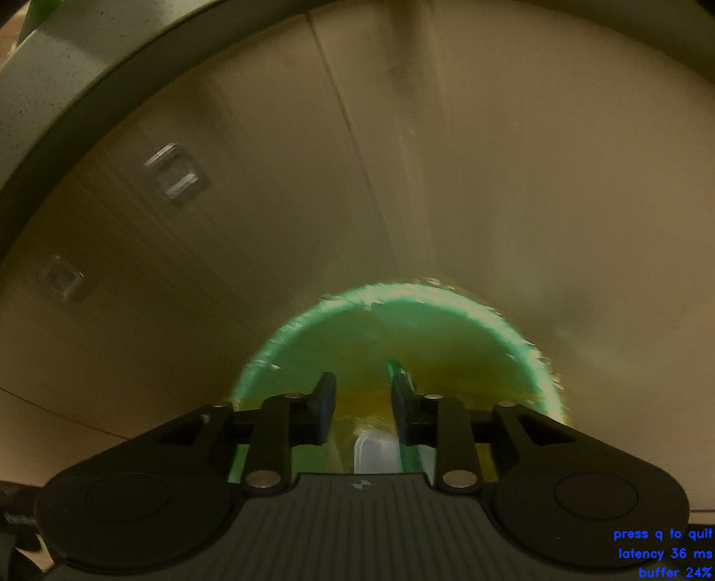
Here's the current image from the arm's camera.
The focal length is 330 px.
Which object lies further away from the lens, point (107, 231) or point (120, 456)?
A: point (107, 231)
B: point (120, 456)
A
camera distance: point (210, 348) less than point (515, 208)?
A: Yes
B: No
B
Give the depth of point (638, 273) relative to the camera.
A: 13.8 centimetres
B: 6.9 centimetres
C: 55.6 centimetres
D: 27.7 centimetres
A
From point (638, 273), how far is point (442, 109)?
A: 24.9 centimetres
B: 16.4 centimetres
B
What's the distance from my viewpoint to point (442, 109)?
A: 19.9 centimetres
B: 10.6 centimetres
A
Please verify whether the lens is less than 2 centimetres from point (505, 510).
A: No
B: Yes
A
